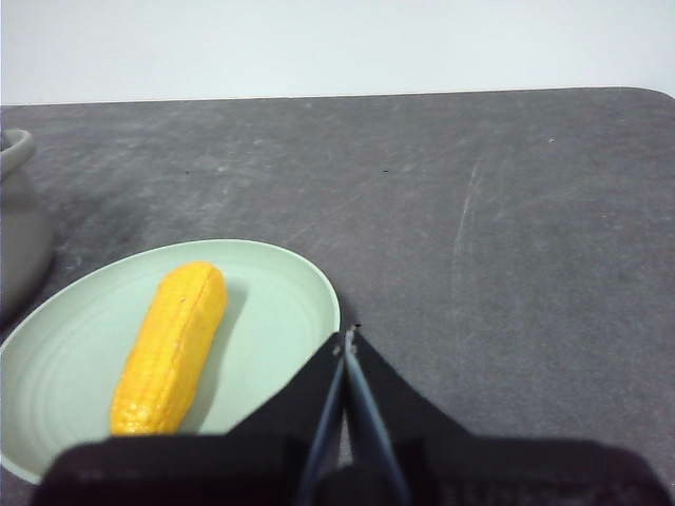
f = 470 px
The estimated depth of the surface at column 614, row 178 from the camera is 46.3 cm.
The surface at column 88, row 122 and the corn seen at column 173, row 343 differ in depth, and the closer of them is the corn seen at column 173, row 343.
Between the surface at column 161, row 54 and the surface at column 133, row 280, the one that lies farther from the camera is the surface at column 161, row 54.
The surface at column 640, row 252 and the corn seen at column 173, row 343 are 33.5 cm apart.
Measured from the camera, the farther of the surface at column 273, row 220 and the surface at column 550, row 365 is the surface at column 273, row 220.
